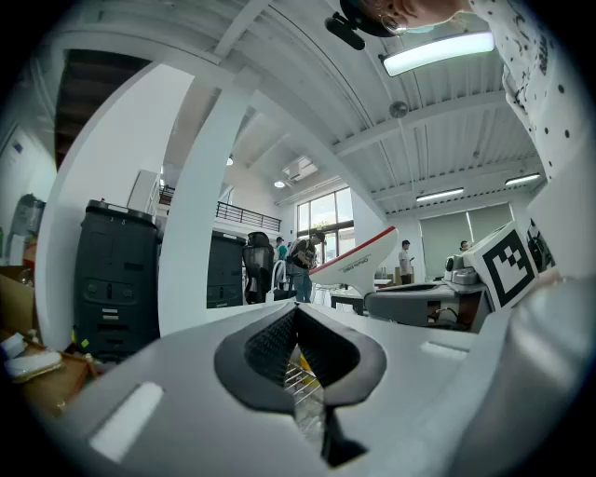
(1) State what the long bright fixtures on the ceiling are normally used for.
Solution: Lighting the room
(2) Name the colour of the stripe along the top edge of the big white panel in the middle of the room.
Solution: Red
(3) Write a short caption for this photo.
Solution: Fisheye gripper view of a busy workshop
(4) Estimate depth: the point at (358, 261). A rough figure will do.
Solution: approximately 18 centimetres
(5) How far off is point (397, 273) from whoever took this picture? A rough figure will do.
Solution: approximately 405 centimetres
(6) Which is further off, point (423, 271) or point (327, 204)?
Solution: point (327, 204)
(7) Work out how far point (334, 125) is from the camera's viewpoint. A rough figure will do.
Solution: approximately 159 centimetres
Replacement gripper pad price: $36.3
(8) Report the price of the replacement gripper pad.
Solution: $36.3
